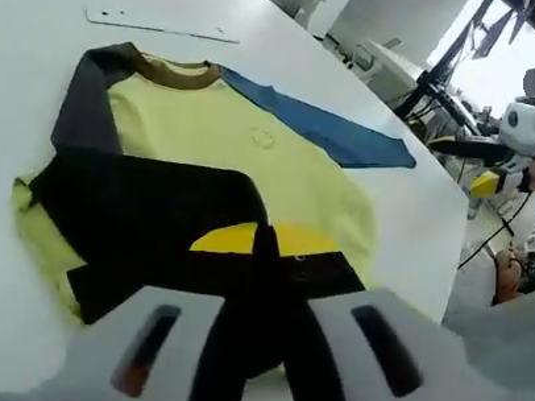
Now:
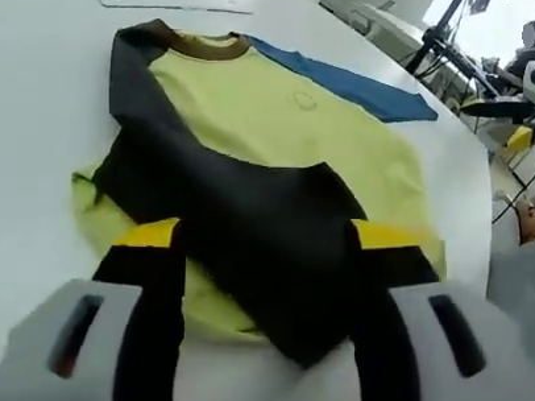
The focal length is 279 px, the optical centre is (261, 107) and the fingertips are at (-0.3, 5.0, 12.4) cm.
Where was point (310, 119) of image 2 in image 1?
[263, 158]
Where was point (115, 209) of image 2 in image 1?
[46, 218]
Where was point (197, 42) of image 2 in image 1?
[163, 69]
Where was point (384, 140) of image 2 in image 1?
[338, 187]
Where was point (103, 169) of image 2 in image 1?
[39, 180]
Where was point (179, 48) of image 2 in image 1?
[145, 73]
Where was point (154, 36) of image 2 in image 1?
[122, 58]
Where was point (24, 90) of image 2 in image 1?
out of view
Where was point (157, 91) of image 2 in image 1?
[106, 117]
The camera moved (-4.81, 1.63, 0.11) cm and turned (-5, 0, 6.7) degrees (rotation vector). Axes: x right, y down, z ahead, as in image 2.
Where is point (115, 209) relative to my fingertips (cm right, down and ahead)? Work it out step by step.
Match in image 1: (46, 218)
Lens distortion: too large to triangulate
Depth ≈ 13.4 cm
Right of the camera ≈ -8.3 cm
Down from the camera ≈ 5.7 cm
From the fingertips = (right, down, depth) − fingertips = (-8.3, 5.7, 13.4) − (-0.3, 5.0, 12.4) = (-8.0, 0.7, 1.0) cm
Between the fingers? no
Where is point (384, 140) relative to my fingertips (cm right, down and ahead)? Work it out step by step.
Match in image 1: (338, 187)
Lens distortion: too large to triangulate
Depth ≈ 31.1 cm
Right of the camera ≈ 14.7 cm
Down from the camera ≈ 4.0 cm
From the fingertips = (right, down, depth) − fingertips = (14.7, 4.0, 31.1) − (-0.3, 5.0, 12.4) = (15.0, -1.0, 18.7) cm
Between the fingers? no
